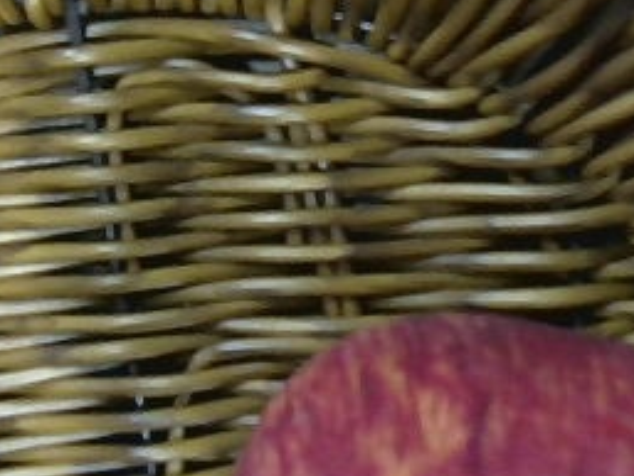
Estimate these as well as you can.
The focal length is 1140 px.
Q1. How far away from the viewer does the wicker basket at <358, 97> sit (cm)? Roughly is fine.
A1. 16

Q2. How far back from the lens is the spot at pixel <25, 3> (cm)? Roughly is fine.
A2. 16

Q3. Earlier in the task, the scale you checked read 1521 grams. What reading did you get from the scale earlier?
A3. The scale read 1521 grams.

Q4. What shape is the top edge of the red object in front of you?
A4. Rounded and curved

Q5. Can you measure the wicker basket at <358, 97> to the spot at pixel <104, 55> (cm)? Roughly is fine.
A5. 4

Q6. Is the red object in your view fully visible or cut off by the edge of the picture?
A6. Cut off by the edge

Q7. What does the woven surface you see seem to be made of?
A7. Wicker or a similar woven material

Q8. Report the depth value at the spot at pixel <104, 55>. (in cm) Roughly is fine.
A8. 16

